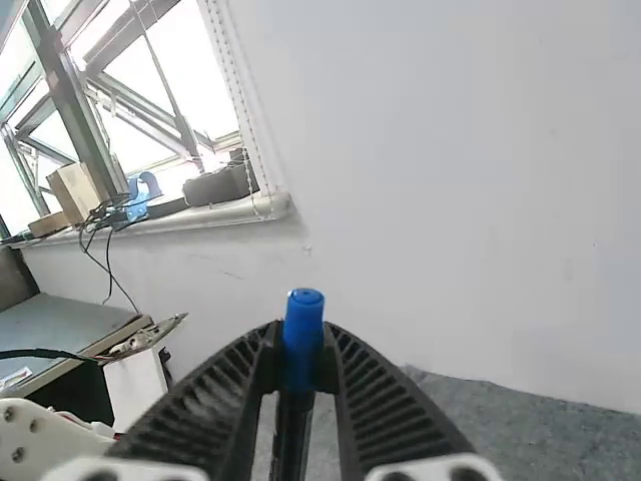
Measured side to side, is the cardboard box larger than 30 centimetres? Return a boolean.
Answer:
false
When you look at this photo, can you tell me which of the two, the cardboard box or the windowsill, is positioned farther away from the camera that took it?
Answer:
the cardboard box
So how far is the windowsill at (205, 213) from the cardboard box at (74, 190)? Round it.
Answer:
about 79 centimetres
